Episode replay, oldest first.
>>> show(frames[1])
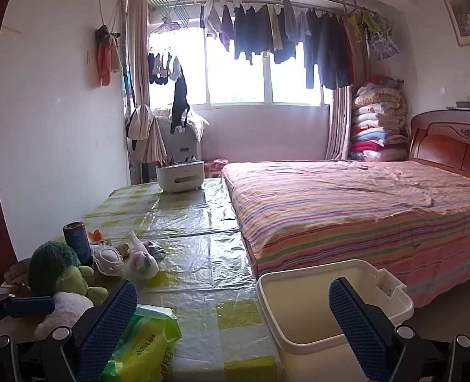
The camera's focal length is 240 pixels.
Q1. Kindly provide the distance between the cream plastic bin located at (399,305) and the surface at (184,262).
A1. 1.2 feet

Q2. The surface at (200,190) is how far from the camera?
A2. 3.3 feet

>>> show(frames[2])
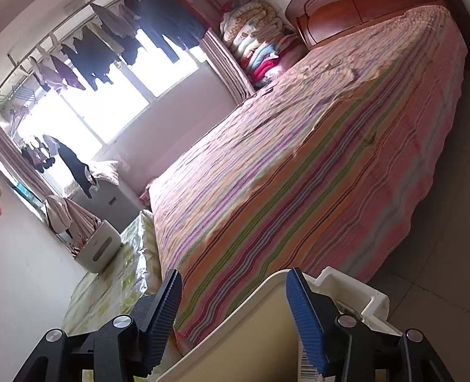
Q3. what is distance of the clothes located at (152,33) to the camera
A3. 6.6 feet

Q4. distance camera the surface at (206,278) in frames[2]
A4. 1.2 feet

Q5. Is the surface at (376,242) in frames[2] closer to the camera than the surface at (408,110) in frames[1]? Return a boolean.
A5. true

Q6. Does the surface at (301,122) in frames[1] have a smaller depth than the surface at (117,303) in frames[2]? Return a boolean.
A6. false

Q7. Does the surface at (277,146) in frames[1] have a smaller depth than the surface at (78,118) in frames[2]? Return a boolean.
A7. false

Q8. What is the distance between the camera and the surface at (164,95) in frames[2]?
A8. 8.6 feet

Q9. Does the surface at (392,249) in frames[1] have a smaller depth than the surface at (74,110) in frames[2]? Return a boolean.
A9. true

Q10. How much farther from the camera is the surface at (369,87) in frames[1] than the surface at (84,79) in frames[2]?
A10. 1.2 feet

